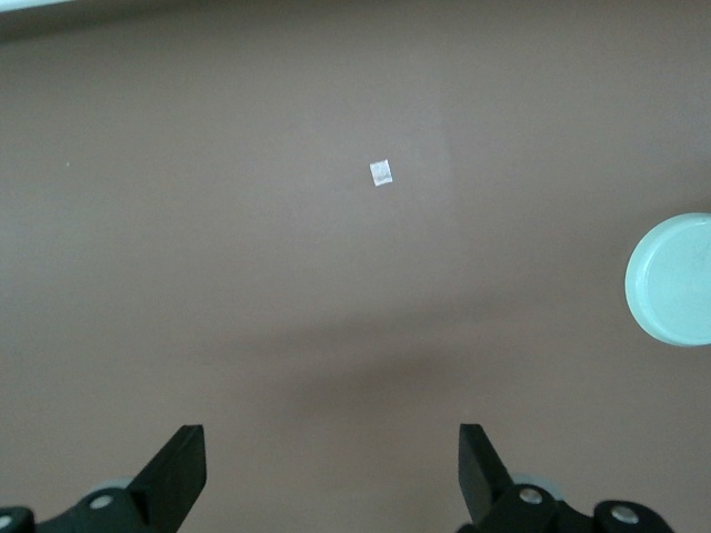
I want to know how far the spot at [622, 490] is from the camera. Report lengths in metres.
Roughly 0.602m.
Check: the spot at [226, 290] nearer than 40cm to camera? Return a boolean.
False
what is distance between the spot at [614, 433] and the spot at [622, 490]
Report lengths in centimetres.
Roughly 8.4cm.
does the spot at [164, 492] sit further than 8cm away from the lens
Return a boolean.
True
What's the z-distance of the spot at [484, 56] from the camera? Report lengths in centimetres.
Roughly 55.1cm.
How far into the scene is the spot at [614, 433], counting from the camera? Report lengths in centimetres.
Roughly 59.5cm.
